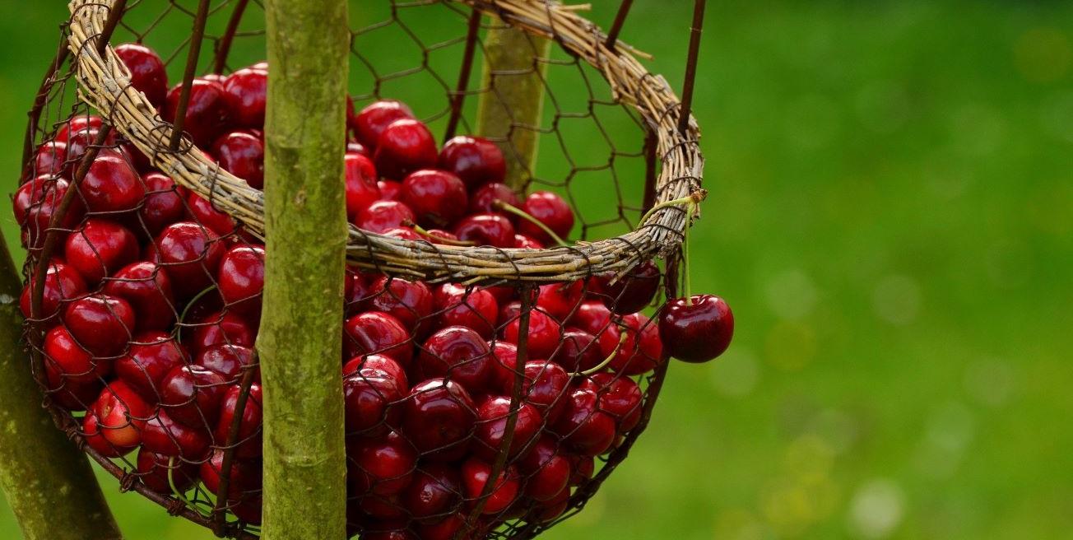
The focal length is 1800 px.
what depth is the cherry stem located at (x=529, y=219) at
around 66.9 cm
what depth is the dark red cherry located at (x=696, y=328) at
around 56.5 cm
what depth is the cherry located at (x=438, y=419) at
around 54.5 cm
what depth is pixel (x=201, y=438) at
around 55.4 cm
